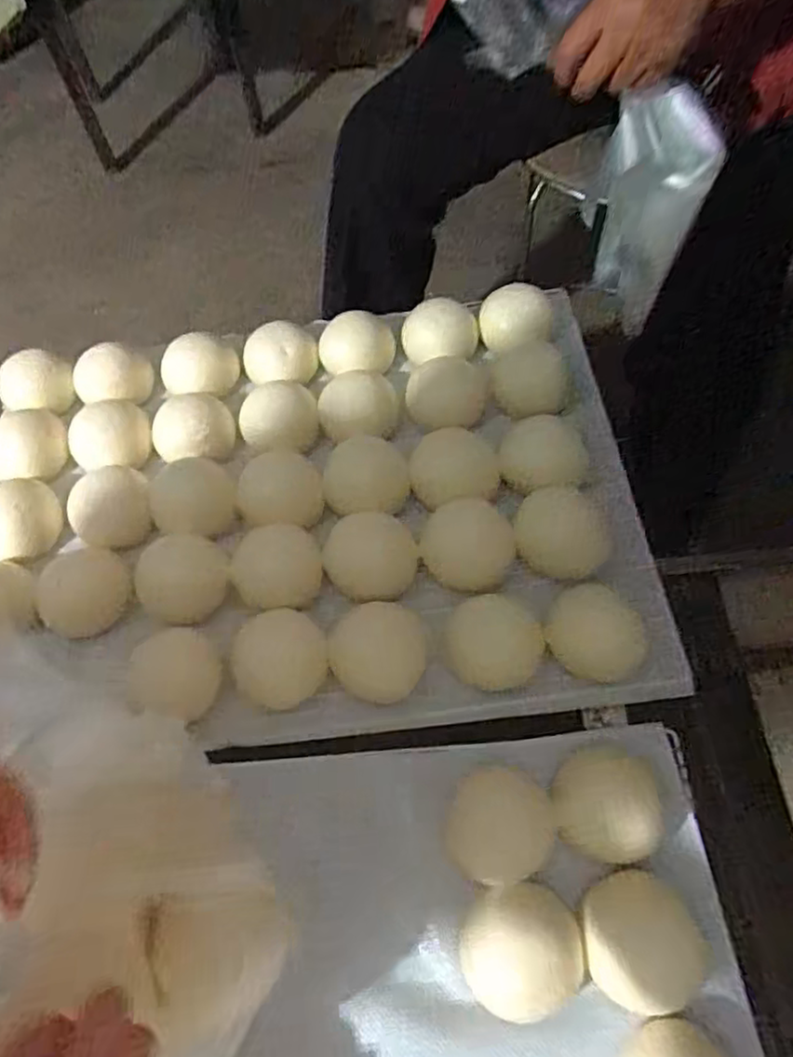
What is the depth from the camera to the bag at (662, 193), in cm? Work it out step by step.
Opposite edges: (699, 96), (620, 323)
Actual size across the view ≈ 24.9 cm
Apparent size = √((699 − 620)² + (323 − 96)²) = 240 px
Focal length ≈ 680 px
Distance from the camera = focal length × actual size ÷ apparent size = 680 × 24.9 ÷ 240 = 70.5 cm
